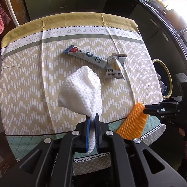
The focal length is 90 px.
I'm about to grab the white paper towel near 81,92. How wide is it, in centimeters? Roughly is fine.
Approximately 6 cm.
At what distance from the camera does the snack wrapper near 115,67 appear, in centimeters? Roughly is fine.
It's roughly 22 cm from the lens.
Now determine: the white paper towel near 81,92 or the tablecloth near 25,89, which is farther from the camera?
The tablecloth, it's more distant.
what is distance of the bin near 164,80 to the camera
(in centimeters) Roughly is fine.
Looks like 43 cm.
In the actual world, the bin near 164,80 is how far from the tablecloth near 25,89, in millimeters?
They're about 712 mm apart.
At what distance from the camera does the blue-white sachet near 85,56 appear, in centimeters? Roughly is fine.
22 cm.
